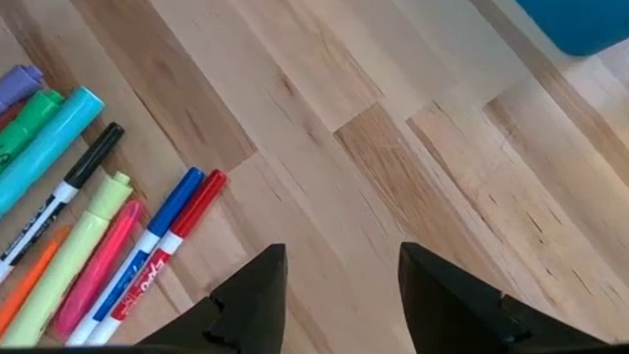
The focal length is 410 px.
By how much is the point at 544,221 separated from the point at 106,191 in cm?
27.9

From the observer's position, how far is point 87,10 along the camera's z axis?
0.28 m

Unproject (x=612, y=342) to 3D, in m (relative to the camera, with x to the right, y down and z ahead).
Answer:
(0.187, 0.104, 0.252)

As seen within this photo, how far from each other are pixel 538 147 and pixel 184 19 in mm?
256

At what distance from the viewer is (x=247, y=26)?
28.1 cm

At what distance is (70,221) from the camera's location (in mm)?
254

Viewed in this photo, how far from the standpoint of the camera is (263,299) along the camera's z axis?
74mm

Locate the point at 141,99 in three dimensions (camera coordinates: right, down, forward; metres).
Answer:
(-0.117, -0.052, 0.270)

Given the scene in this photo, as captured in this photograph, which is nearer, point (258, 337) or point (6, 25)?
point (258, 337)

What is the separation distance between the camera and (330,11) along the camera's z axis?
0.934 ft

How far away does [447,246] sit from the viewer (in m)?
0.26

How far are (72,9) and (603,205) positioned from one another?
1.259 ft

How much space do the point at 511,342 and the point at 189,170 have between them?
225 mm

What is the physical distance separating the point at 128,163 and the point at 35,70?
0.290 ft

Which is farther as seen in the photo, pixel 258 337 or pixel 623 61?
pixel 623 61

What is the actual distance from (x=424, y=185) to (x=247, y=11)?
16.9cm

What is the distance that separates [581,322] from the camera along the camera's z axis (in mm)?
254

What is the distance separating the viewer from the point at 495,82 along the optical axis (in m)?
0.28

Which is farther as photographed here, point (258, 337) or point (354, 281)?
point (354, 281)

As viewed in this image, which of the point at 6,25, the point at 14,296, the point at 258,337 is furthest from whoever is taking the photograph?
the point at 6,25

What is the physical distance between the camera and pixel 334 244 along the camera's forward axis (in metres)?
0.26

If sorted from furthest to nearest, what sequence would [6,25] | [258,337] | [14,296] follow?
1. [6,25]
2. [14,296]
3. [258,337]

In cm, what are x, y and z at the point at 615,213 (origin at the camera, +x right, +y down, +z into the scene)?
(19.8, 2.4, 26.6)
